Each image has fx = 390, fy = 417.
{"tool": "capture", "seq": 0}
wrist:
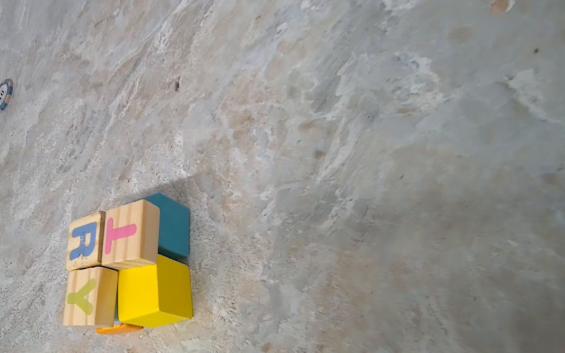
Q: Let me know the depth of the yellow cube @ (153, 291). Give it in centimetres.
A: Relative to the camera, the yellow cube @ (153, 291) sits at a depth of 18.4 cm.
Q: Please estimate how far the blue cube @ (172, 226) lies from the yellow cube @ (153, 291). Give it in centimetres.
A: Measured point to point, the blue cube @ (172, 226) and the yellow cube @ (153, 291) are 3.9 cm apart.
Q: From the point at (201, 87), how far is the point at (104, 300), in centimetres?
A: The point at (201, 87) and the point at (104, 300) sit about 14.6 cm from each other.
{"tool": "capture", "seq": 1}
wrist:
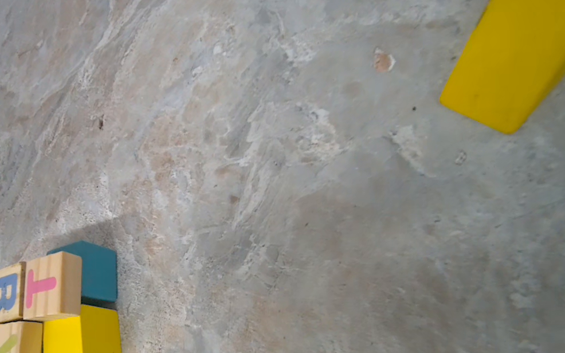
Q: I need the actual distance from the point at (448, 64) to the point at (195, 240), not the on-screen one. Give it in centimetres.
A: As the crow flies, the point at (448, 64) to the point at (195, 240) is 13.2 cm.
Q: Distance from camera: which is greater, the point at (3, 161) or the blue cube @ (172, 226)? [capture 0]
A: Of the two, the point at (3, 161) and the blue cube @ (172, 226), the farther is the point at (3, 161).
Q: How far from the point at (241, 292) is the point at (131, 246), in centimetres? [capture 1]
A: In the real scene, the point at (131, 246) and the point at (241, 292) are separated by 7.8 cm, point to point.
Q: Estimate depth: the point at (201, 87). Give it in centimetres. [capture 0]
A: The depth of the point at (201, 87) is 26.7 cm.
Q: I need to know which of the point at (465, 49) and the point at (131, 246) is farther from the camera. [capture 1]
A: Checking the point at (465, 49) against the point at (131, 246), the farther from the camera turns out to be the point at (131, 246).
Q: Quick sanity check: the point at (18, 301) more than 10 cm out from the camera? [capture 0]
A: Yes.
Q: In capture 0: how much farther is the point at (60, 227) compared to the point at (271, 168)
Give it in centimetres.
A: Subtracting the depth of the point at (271, 168) from that of the point at (60, 227) gives 6.8 cm.
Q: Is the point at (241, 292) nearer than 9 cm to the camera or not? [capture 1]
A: No.
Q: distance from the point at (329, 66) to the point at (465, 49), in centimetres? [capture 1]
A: The distance separating the point at (329, 66) and the point at (465, 49) is roughly 5.7 cm.
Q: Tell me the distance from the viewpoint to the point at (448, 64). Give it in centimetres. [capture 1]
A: The camera's distance to the point at (448, 64) comes out to 19.0 cm.
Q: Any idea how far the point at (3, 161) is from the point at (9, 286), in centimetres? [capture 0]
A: As the crow flies, the point at (3, 161) to the point at (9, 286) is 14.5 cm.
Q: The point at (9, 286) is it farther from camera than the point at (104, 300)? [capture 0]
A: Yes.
